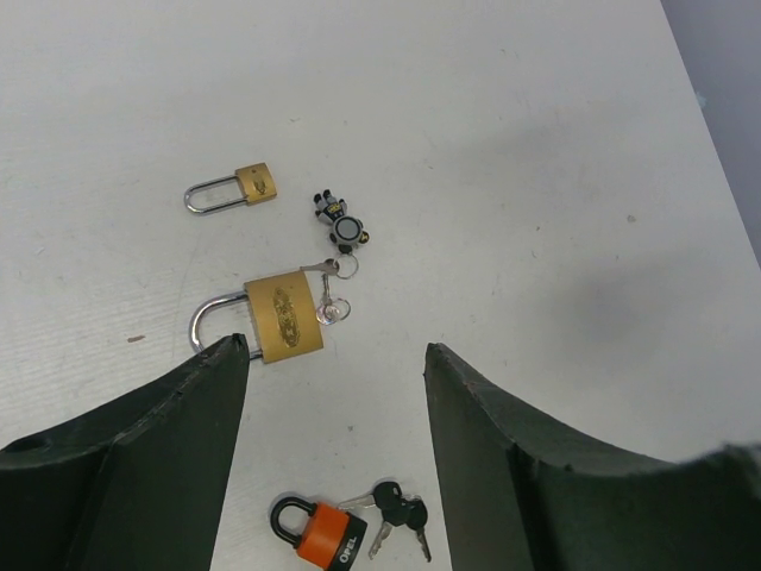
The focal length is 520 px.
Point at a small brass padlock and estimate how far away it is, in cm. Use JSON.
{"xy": [255, 179], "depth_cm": 42.8}
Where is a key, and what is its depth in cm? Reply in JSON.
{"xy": [384, 499], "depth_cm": 42.5}
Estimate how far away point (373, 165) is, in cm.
48.0
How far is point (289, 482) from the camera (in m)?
0.411
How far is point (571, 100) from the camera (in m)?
0.575
